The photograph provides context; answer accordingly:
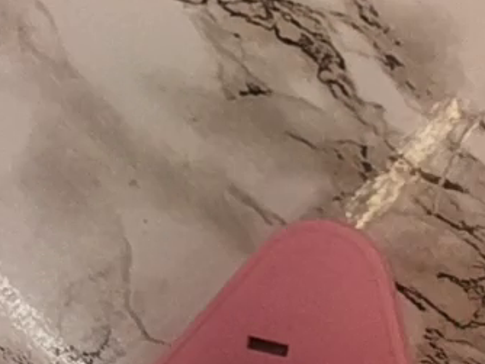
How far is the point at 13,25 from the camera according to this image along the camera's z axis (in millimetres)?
139

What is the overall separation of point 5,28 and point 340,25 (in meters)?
0.100

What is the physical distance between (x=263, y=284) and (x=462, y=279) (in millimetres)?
56

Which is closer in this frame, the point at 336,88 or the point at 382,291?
the point at 382,291

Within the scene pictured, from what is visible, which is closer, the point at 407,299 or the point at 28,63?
the point at 407,299

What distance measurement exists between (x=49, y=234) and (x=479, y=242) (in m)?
0.112

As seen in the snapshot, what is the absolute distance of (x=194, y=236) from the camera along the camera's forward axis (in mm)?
124

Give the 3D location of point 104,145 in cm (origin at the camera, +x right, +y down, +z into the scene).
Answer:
(-3.6, -1.0, 13.0)

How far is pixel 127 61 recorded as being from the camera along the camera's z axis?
132 mm

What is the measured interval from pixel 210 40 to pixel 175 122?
24 mm

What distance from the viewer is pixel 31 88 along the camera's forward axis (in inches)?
5.32

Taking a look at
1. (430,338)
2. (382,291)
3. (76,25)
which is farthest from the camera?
(76,25)

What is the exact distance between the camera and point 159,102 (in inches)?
5.08

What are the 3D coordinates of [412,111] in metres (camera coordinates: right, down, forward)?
(0.042, -0.018, 0.120)

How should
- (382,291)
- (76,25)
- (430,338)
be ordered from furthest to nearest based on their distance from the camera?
1. (76,25)
2. (430,338)
3. (382,291)

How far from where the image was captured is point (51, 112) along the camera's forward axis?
0.133 metres

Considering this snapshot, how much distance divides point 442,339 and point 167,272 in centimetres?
7.1

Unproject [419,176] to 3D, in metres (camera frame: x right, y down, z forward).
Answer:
(0.044, -0.002, 0.118)

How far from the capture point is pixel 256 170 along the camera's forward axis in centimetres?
12.4

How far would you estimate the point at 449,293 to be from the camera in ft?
0.375

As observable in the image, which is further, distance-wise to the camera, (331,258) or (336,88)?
(336,88)

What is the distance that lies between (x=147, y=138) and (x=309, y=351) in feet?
0.230

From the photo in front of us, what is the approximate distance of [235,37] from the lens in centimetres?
12.8
